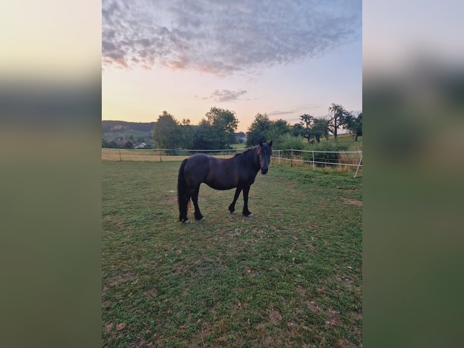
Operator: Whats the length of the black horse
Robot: 7.4 feet
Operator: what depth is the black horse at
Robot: 14.9 feet
